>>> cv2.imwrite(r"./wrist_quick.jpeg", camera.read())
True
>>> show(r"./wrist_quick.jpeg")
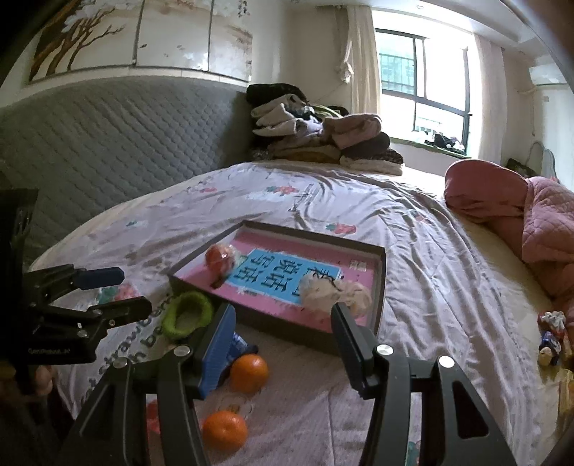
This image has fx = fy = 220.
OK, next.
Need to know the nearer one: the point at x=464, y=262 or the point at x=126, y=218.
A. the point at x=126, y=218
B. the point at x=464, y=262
B

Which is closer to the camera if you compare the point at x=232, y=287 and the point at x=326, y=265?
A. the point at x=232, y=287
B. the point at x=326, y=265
A

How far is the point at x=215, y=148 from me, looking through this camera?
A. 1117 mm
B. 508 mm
A

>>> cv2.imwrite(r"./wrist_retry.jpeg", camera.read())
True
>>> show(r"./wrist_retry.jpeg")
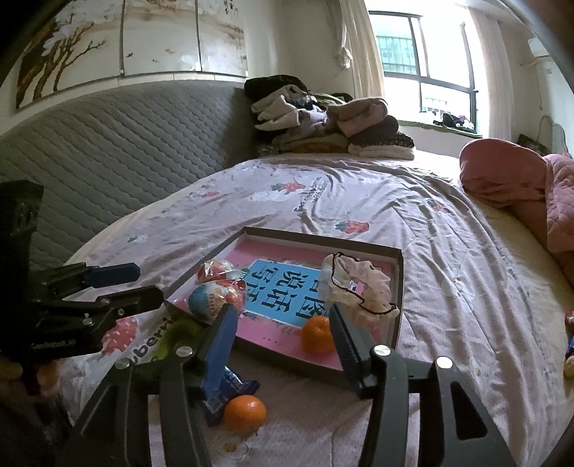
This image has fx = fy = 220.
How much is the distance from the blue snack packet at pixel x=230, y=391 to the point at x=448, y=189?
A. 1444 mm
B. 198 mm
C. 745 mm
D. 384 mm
C

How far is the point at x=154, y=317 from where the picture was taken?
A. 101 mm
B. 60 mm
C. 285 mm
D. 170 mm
C

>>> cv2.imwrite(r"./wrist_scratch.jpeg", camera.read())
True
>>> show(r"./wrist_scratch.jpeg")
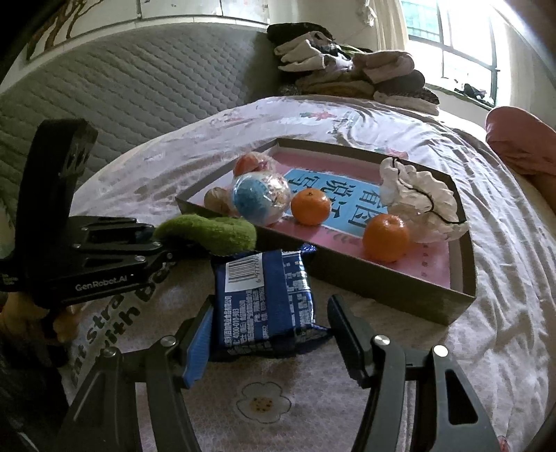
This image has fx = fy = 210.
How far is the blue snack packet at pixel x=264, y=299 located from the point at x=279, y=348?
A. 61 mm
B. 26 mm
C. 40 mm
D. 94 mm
B

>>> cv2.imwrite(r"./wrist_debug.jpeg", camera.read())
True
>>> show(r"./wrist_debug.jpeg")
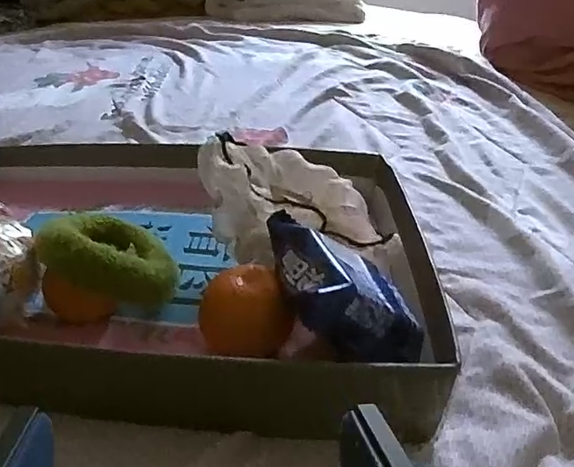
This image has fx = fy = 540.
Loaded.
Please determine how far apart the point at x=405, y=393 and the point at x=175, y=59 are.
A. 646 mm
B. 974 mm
A

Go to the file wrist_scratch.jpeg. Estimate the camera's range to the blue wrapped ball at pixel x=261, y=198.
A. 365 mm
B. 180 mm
B

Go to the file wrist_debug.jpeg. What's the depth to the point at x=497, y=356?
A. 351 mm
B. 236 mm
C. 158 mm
B

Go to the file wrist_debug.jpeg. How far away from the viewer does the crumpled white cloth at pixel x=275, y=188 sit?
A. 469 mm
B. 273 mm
B

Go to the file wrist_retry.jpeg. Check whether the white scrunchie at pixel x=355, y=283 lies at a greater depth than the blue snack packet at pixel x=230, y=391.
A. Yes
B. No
A

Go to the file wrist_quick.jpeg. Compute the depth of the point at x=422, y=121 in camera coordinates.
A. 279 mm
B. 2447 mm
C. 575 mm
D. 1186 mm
B

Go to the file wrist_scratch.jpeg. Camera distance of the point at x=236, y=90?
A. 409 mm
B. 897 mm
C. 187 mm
B

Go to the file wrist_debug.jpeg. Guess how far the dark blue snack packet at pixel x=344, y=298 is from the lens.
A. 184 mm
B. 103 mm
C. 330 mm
A

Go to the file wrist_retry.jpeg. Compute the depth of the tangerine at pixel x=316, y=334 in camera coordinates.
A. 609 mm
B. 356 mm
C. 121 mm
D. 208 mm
D

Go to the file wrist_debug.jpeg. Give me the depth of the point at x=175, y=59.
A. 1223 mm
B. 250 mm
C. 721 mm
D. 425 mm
C

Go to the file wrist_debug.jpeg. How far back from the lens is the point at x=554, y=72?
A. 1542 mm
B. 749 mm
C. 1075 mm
B

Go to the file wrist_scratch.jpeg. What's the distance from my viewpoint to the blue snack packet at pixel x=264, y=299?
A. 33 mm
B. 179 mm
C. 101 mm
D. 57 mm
C

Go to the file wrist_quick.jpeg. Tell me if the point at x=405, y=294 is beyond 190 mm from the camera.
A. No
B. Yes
B

